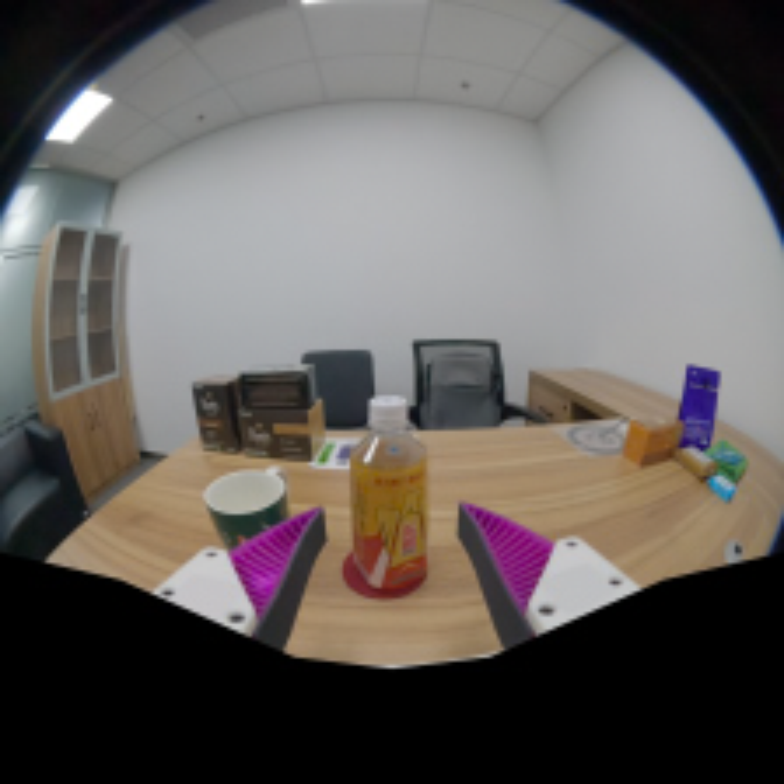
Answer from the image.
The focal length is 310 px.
Tell me the width of the bottle at [386, 467] in the real world. Tell me briefly.
Just about 5.8 cm.
Looking at this photo, is the orange box at [649, 442] or the mug at [246, 495] farther from where the picture was taken? Tell me briefly.
The orange box, I'd say.
How far from the camera would you say the bottle at [386, 467] is? Tell me briefly.
Approximately 21.9 cm.
